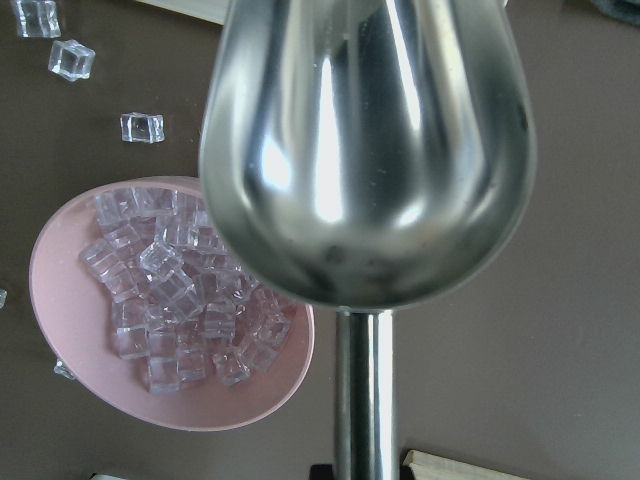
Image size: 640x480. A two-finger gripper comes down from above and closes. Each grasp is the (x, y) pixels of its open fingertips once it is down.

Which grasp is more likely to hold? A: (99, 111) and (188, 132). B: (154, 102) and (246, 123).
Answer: A

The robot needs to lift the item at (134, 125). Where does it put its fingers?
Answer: [[112, 123], [173, 131]]

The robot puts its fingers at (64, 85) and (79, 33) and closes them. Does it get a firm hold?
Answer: Yes

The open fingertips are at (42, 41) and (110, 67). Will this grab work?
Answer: Yes

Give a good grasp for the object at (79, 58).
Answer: [[48, 45], [101, 77]]

